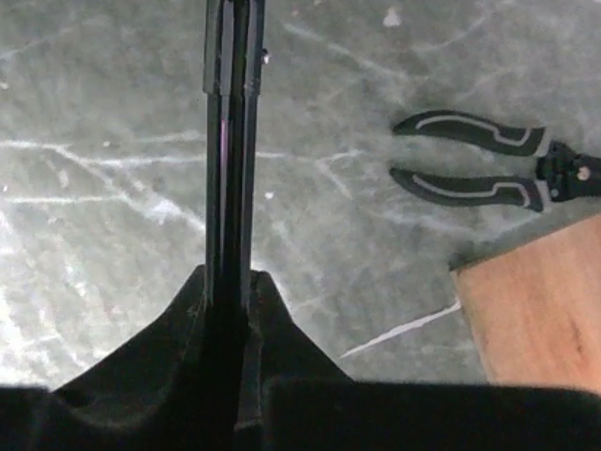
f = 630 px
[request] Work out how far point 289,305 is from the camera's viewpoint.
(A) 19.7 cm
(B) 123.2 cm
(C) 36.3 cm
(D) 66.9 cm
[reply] (C)
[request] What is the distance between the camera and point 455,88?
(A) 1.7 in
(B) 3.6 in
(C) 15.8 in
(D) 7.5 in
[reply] (C)
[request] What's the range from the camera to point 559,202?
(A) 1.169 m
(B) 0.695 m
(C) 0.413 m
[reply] (C)
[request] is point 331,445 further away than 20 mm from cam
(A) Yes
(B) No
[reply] (A)
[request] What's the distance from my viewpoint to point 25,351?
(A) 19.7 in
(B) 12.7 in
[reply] (B)
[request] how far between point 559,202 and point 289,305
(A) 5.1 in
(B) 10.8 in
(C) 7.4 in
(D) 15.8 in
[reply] (C)
